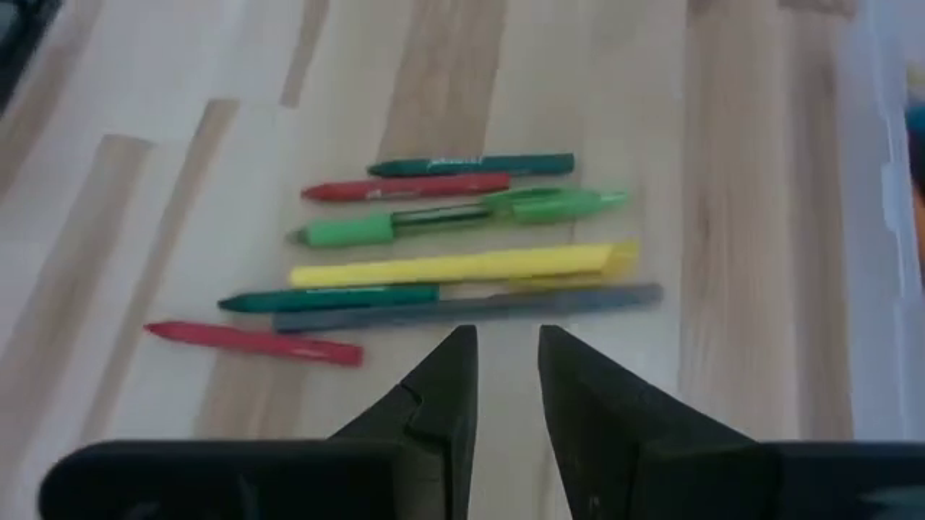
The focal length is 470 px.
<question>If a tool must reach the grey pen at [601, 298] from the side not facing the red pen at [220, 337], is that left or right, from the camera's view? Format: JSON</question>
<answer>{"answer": "right"}</answer>
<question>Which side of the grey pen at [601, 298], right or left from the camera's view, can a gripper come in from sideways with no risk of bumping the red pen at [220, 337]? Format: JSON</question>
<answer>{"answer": "right"}</answer>
